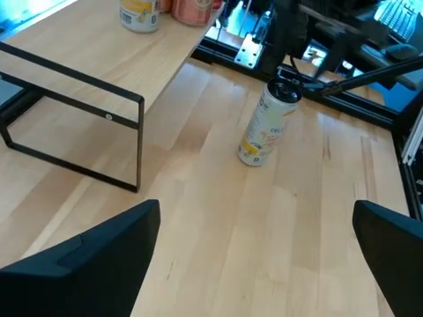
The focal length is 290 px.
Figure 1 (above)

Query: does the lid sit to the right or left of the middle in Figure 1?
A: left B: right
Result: B
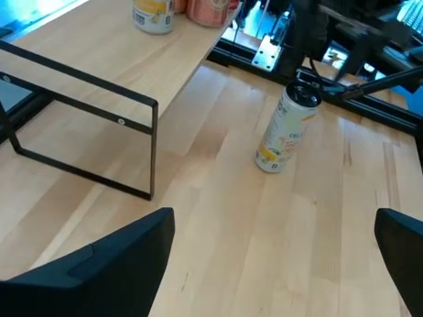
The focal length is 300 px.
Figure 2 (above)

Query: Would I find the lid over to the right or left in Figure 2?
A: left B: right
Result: B
